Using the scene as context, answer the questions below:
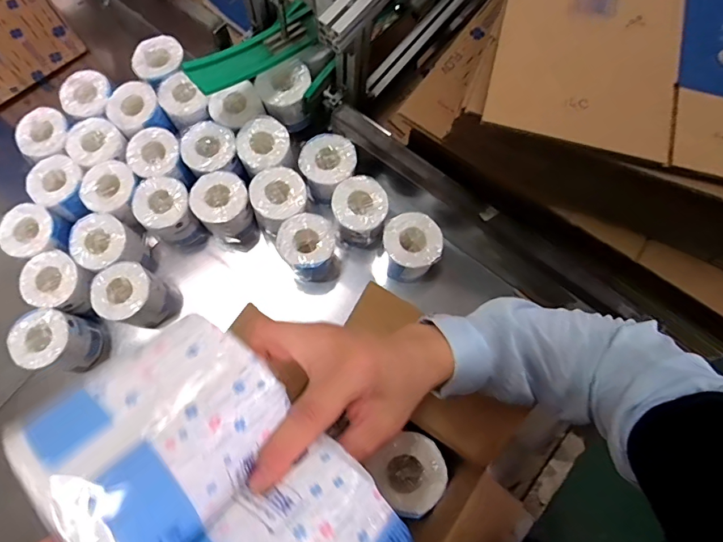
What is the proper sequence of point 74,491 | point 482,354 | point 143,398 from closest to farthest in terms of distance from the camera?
1. point 74,491
2. point 143,398
3. point 482,354

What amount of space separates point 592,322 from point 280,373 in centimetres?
25.0

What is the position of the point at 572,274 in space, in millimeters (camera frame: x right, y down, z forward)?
(311, 5, 692)

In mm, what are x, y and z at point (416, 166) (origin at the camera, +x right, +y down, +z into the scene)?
(86, -167, 721)

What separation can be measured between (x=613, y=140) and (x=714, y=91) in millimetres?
119

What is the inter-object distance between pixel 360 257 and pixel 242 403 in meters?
0.647

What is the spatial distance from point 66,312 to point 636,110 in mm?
880

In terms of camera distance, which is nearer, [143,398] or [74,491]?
[74,491]

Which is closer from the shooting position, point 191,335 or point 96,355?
point 191,335

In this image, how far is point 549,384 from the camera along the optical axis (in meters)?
0.337

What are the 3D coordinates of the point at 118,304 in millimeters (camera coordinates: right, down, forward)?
(-391, 54, 682)

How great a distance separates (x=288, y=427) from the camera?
0.226 meters

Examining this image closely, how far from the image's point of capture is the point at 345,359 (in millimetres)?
251

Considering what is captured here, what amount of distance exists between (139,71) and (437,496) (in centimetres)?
85.9

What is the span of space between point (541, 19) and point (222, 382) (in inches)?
24.18

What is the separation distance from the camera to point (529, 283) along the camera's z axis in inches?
30.84

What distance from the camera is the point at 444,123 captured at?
669 mm

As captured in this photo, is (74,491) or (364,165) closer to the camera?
(74,491)

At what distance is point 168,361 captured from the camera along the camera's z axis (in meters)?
0.208

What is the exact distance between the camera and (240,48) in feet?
2.355

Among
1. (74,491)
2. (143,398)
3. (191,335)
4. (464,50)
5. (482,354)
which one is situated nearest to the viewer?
(74,491)

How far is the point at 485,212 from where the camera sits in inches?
27.79

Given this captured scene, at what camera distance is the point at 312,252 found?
28.75 inches
